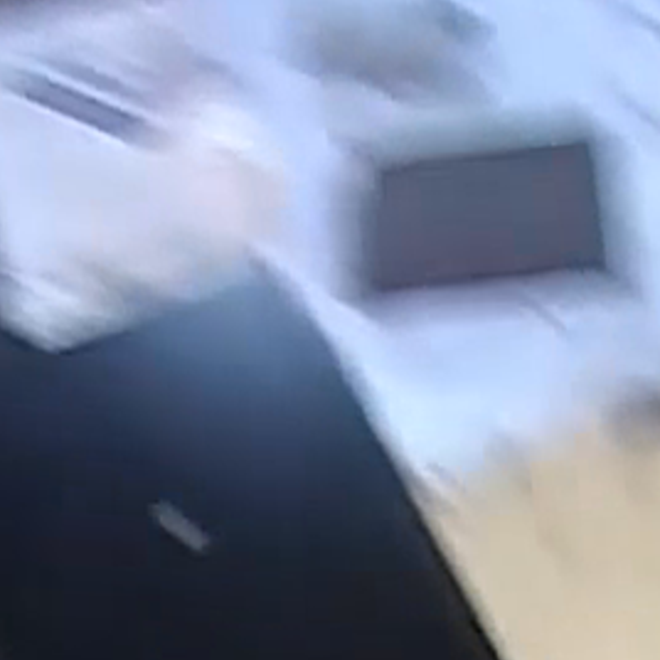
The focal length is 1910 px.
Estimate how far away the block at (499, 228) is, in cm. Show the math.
Edges: (361, 233), (602, 207)
Physical size ≈ 9.3 cm
Size in the image = √((602 − 361)² + (233 − 207)²) = 242 px
Depth = focal length × physical size ÷ size in the image = 1910 × 9.3 ÷ 242 = 73.4 cm
